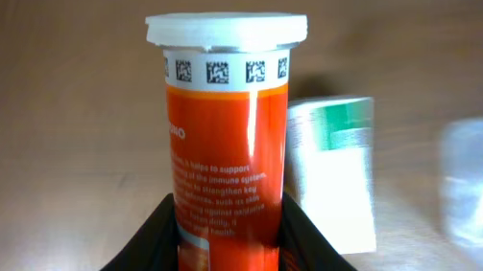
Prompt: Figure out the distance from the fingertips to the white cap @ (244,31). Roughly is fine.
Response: Around 6 centimeters.

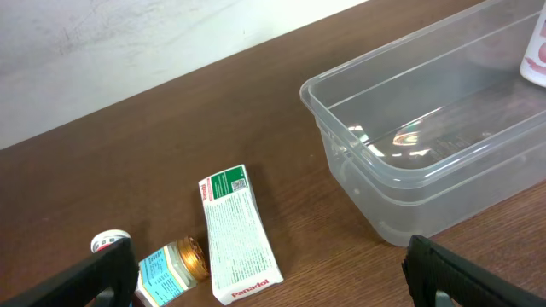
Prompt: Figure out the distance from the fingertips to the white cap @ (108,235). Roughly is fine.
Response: Around 23 centimeters.

